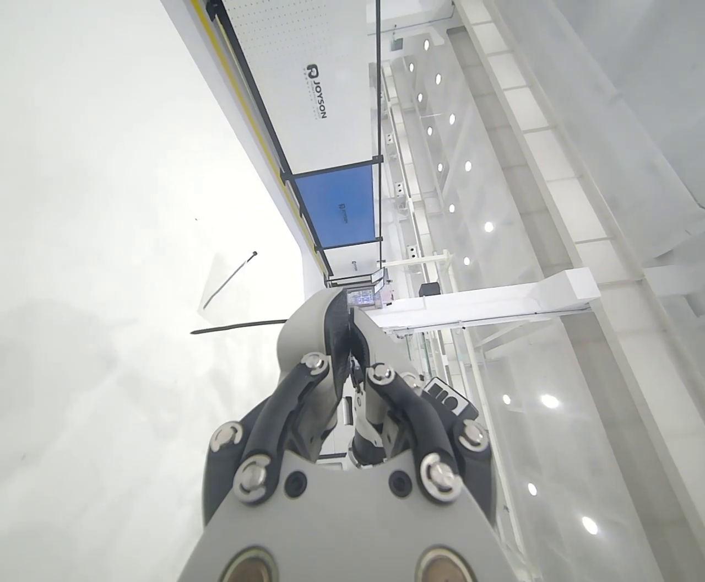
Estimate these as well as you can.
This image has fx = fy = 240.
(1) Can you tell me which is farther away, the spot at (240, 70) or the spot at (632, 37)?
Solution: the spot at (632, 37)
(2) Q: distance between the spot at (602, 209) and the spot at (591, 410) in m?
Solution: ~2.57 m
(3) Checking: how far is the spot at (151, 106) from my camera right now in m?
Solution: ~0.23 m
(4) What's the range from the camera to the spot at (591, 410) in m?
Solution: ~3.01 m
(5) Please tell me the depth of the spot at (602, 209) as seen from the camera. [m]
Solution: ~3.19 m
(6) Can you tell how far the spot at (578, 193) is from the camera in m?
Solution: ~3.30 m
